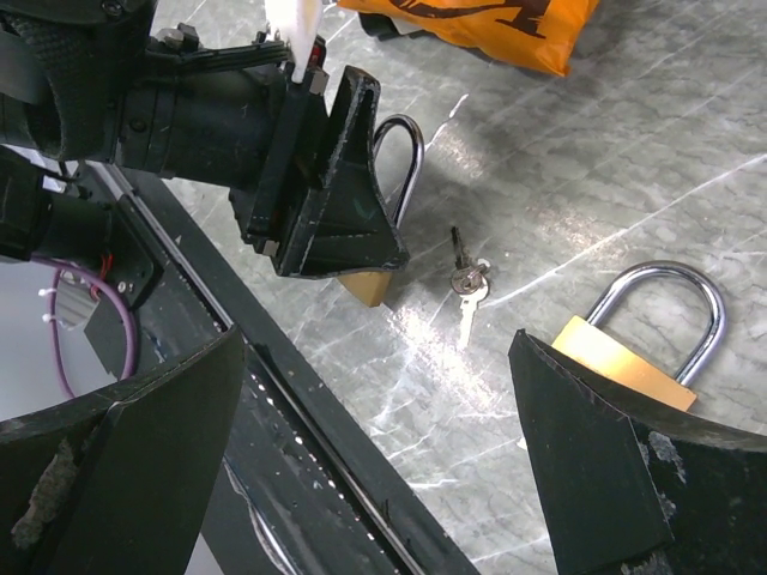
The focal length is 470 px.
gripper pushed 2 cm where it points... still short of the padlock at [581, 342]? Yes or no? Yes
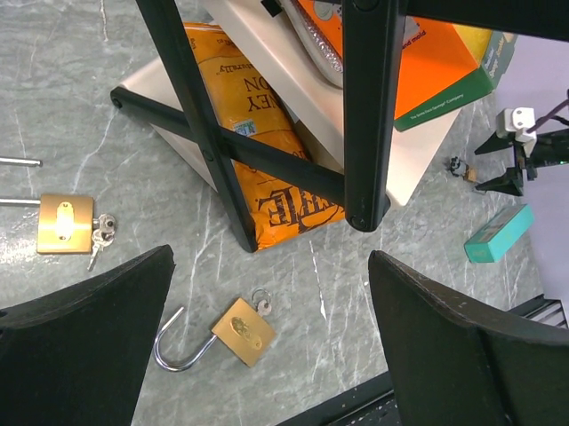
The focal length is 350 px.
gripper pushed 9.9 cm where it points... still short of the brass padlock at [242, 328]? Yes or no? No
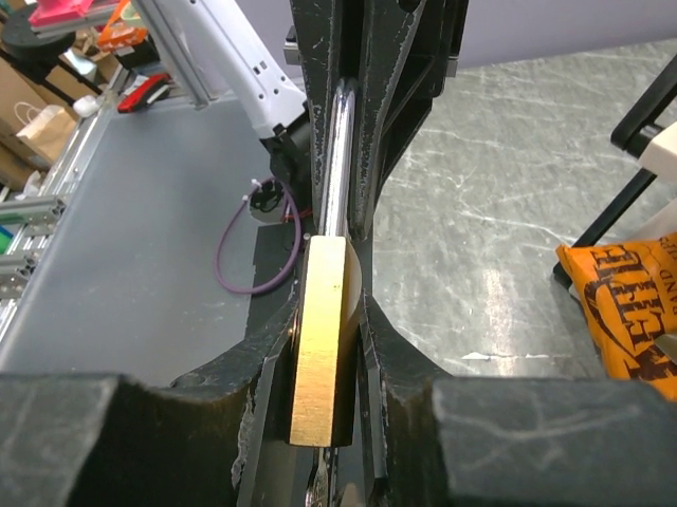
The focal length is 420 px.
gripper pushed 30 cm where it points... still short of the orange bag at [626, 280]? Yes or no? No
